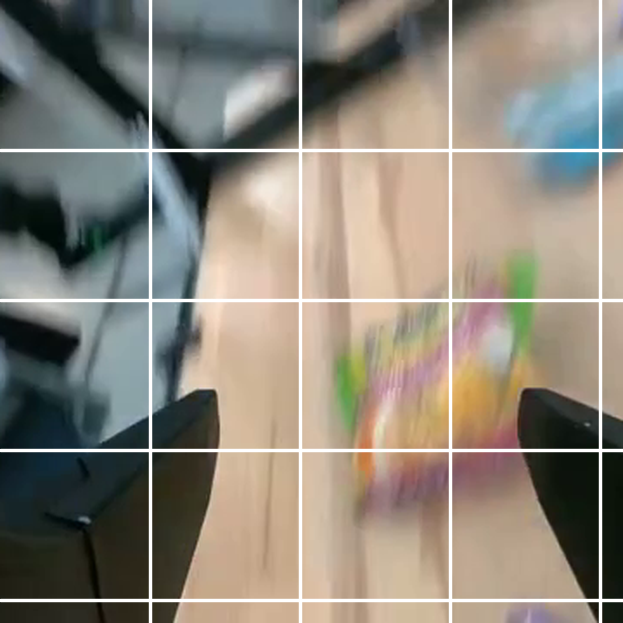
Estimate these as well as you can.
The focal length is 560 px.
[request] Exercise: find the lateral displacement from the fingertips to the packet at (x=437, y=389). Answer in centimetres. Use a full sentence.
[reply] The left-right offset of the packet at (x=437, y=389) with respect to the end effector is 5.2 centimetres to the right.
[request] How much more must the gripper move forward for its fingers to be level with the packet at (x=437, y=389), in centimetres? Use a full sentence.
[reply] Ignoring sideways offset, the packet at (x=437, y=389) is ahead of the fingertips along the gripper's pointing direction by 15.6 centimetres.
